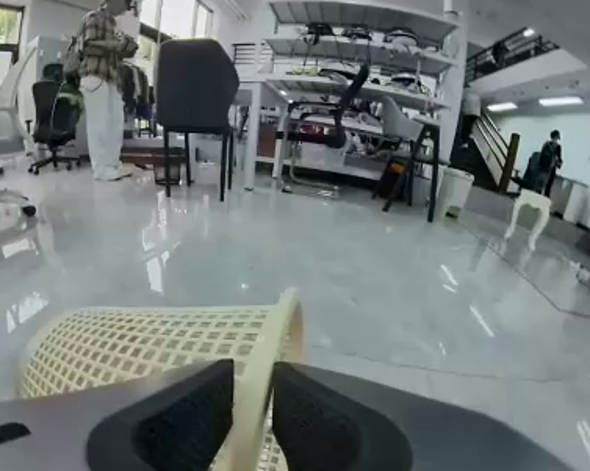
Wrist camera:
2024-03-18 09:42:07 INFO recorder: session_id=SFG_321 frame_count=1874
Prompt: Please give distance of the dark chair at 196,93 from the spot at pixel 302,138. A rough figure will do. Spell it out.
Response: eighty-six centimetres

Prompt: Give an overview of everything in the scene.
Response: In the foreground, two dark gripper fingers are at the rim of a cream plastic basket with a lattice pattern. Behind it, a glossy floor leads to several chairs, a white shelving unit full of equipment, and a person in a plaid shirt standing on the left. On the right there is a staircase, a white stool-like piece with curved legs, and another person in dark clothes further back.

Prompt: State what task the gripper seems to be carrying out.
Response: The gripper seems to be grasping the rim of a cream lattice basket lying on its side, perhaps to pick it up or set it upright.

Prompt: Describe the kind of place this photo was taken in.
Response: It looks like a bright indoor workshop or office space with a shiny pale grey floor.

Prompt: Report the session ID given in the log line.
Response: The session ID is SFG_321.

